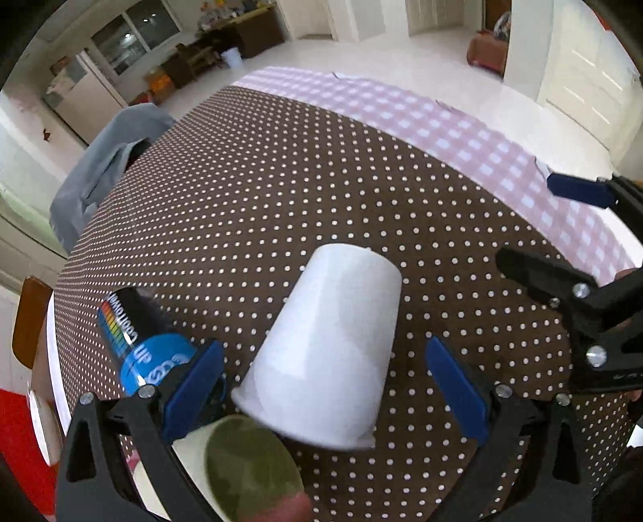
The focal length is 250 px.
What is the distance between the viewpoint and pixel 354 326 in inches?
3.98

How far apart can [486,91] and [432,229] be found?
2.092 m

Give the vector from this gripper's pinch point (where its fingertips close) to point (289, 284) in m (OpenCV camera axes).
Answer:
(-0.024, -0.024, 0.043)

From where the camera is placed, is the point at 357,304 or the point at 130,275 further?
the point at 130,275

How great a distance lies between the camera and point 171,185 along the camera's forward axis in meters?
0.264

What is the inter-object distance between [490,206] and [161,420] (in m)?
0.235

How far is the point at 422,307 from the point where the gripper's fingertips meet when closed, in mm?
66

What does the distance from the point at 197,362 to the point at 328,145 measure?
0.709 ft

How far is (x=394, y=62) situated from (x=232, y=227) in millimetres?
2368

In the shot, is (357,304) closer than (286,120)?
Yes

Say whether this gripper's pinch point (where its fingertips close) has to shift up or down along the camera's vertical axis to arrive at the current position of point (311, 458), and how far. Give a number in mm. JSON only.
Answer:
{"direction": "down", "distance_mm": 88}

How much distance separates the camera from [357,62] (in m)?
1.655

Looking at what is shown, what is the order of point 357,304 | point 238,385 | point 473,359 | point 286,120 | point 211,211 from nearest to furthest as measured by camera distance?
1. point 357,304
2. point 473,359
3. point 238,385
4. point 211,211
5. point 286,120

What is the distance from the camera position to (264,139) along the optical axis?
24.8cm

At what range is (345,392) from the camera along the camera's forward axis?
3.43 inches

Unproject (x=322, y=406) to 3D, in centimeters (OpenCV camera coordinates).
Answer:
(0.0, 5.2, 8.4)

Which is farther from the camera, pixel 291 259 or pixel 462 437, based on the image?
pixel 291 259

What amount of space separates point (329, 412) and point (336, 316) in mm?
40

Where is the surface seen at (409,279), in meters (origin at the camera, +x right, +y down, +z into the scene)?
(0.057, 0.007, 0.156)

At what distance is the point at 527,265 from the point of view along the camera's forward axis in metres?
0.081

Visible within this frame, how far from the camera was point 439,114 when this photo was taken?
0.690 ft

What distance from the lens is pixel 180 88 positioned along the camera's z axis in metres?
2.670

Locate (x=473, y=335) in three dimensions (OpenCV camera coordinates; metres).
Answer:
(0.096, 0.042, 0.132)

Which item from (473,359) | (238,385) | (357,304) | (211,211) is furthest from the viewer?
(211,211)

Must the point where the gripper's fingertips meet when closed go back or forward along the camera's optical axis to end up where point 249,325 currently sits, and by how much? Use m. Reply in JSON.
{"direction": "forward", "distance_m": 0.038}

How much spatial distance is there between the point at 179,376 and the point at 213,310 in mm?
109

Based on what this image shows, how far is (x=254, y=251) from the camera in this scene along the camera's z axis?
191mm
